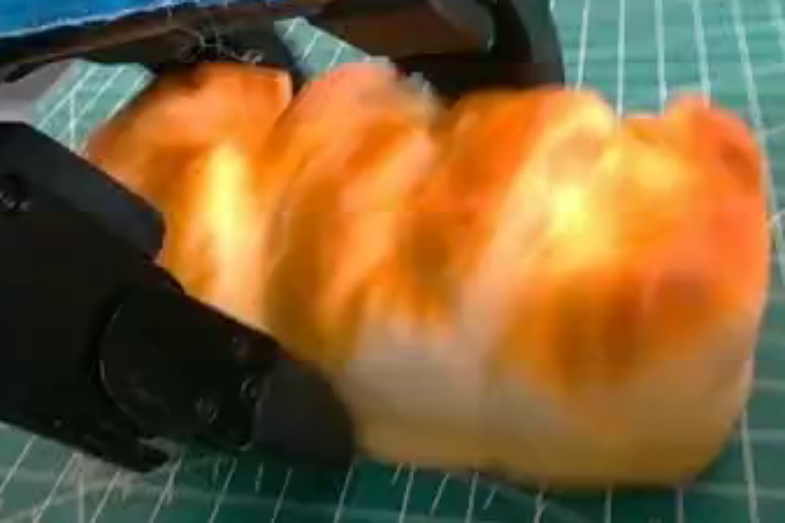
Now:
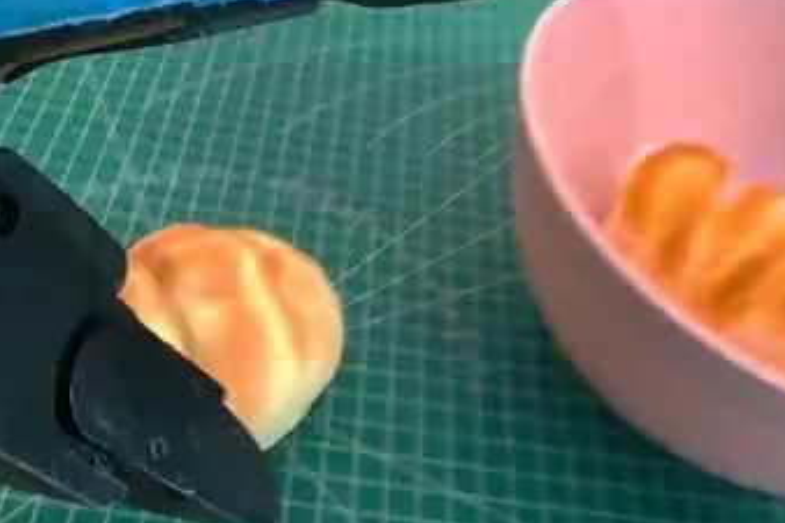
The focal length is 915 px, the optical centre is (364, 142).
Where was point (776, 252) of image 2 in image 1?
out of view
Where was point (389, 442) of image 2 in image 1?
out of view
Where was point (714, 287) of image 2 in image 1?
out of view
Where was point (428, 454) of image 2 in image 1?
out of view
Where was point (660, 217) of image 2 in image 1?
out of view
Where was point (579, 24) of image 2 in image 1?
out of view
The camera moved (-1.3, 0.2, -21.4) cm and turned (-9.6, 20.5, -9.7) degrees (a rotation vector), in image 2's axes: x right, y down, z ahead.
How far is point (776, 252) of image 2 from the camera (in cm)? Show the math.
In image 1: out of view, so can't triangulate
Depth by eye ~ 28.7 cm
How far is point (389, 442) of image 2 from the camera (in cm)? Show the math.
In image 1: out of view, so can't triangulate
Depth by eye ~ 27.7 cm
